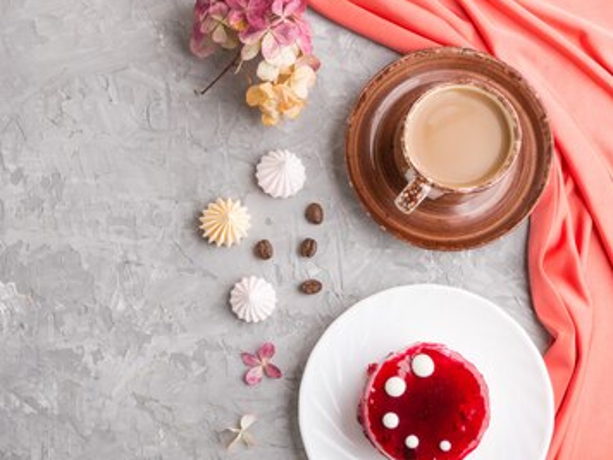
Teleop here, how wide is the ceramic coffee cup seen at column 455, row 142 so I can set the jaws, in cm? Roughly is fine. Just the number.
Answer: 7
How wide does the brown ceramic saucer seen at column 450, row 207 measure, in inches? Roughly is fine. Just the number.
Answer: 5
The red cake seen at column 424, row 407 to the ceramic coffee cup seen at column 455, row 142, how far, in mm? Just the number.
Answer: 170
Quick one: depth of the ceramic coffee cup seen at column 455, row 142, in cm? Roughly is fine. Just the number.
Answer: 81
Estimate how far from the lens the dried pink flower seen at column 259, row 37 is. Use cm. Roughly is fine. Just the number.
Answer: 81
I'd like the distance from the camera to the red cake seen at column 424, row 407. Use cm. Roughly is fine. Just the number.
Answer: 80
